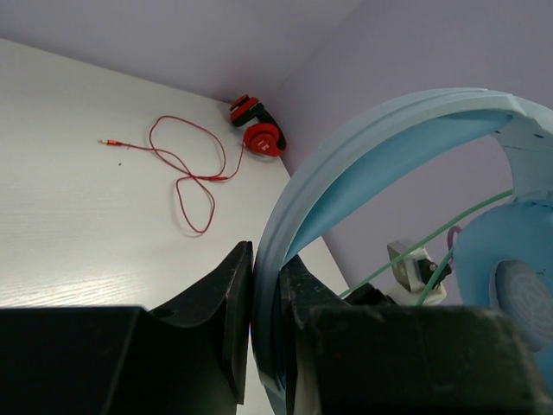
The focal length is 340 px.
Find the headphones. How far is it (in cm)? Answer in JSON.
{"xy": [263, 137], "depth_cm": 80.2}
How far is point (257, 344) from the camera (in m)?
0.118
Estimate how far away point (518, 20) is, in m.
0.612
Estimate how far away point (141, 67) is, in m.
0.678
